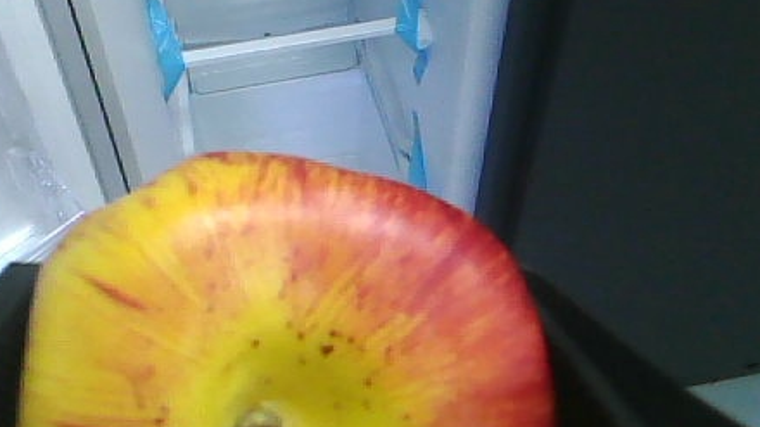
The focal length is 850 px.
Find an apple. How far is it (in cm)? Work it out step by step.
Location: (287, 353)
Opposite edges: (28, 355), (546, 355)
Span in the image = 546 − 28 = 518 px
Real span ≈ 5.6 cm
Depth = focal length × real span ÷ span in the image = 850 × 5.6 ÷ 518 = 9.2 cm
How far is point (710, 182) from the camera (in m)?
0.88
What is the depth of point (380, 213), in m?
0.10
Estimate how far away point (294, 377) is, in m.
0.09
